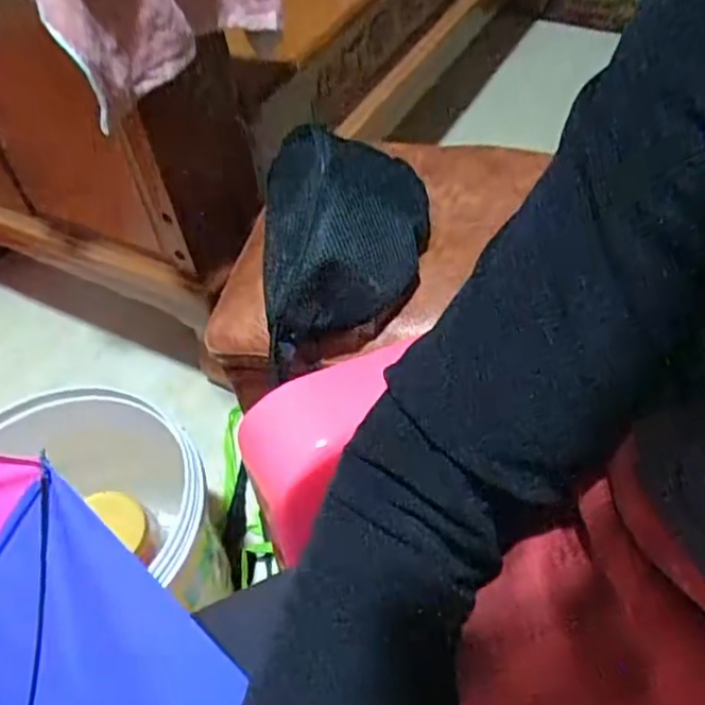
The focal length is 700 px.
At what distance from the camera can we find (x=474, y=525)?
0.861 feet

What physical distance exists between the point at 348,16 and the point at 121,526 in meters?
0.557

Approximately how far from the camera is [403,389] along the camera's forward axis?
28.2 cm

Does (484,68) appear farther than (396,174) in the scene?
Yes

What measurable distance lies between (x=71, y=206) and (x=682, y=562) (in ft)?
2.413

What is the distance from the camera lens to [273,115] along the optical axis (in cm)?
86.3

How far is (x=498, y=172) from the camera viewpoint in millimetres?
664

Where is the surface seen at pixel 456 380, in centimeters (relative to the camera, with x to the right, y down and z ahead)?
(3.9, 1.1, 26.4)

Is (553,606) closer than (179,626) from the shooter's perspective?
Yes

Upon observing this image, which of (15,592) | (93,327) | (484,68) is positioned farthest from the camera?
(484,68)

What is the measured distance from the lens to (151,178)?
764mm

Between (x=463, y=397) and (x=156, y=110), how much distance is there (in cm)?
52.2

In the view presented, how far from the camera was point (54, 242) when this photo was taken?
85.0 cm

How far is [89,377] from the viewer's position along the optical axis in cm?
95.1

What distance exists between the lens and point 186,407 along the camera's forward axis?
924 millimetres

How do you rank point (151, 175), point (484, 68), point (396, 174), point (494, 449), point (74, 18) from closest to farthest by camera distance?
1. point (494, 449)
2. point (74, 18)
3. point (396, 174)
4. point (151, 175)
5. point (484, 68)

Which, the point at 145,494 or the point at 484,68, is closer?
the point at 145,494

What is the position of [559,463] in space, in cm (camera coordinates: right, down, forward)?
(7.2, 3.9, 24.5)

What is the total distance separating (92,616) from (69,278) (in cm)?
68.9

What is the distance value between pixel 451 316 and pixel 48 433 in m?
0.559

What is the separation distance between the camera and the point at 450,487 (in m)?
0.257

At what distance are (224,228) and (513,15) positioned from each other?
659 millimetres

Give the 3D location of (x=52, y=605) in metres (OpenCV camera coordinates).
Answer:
(-0.139, 0.118, 0.326)
